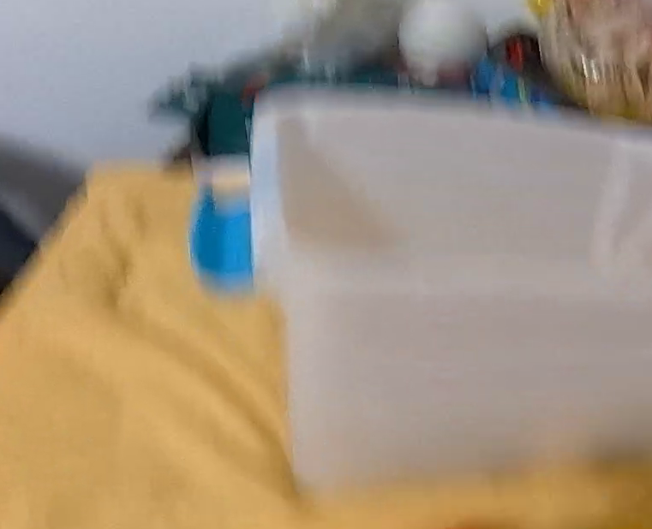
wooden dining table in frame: 0
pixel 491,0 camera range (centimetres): 69
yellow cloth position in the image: 109,418
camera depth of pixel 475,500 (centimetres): 26
